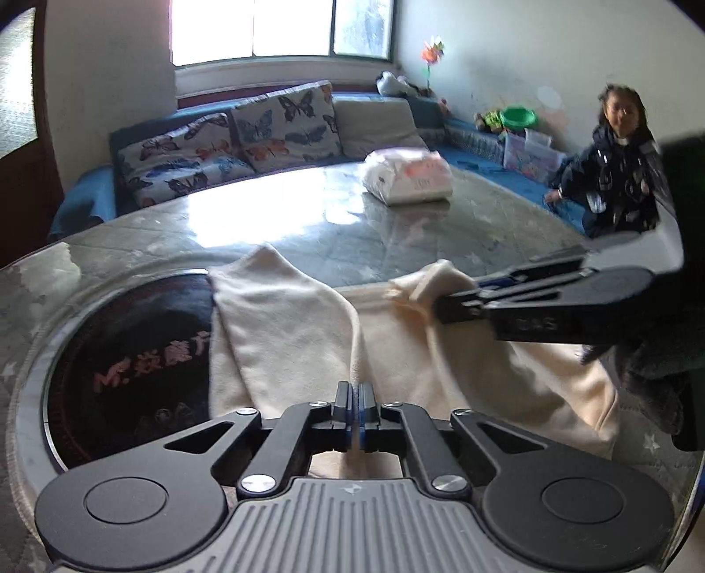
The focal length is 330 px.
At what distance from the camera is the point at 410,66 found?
2406mm

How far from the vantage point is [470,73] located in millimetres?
1973

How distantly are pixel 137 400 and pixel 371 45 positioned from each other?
3415mm

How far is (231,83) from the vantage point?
74.32 inches

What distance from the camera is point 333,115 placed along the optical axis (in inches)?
67.66

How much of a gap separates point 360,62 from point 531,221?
284.0 cm

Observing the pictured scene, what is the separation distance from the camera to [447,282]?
217 millimetres

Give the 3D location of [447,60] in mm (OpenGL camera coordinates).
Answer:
(773, 2090, -2071)

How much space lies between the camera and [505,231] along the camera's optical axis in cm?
41.0

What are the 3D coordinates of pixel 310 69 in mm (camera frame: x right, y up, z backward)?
(-370, 1990, -2159)

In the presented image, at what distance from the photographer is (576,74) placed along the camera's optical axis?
131.1 cm

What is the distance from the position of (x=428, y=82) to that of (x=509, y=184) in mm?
1519

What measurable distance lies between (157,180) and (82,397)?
140.6 centimetres

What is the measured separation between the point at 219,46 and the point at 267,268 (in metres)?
2.646

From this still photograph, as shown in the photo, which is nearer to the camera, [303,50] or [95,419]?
[95,419]

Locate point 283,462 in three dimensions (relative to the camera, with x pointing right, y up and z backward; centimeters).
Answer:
(-1.7, -3.5, -6.9)

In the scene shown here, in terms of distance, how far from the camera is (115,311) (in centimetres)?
25.4

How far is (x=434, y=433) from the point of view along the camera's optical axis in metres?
0.083

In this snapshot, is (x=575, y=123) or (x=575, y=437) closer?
(x=575, y=437)

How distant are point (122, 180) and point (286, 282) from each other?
5.069ft

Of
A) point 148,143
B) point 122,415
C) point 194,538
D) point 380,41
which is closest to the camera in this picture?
point 194,538

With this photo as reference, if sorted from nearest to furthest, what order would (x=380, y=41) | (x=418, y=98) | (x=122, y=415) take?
(x=122, y=415)
(x=418, y=98)
(x=380, y=41)

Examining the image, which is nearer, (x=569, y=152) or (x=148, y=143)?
(x=148, y=143)
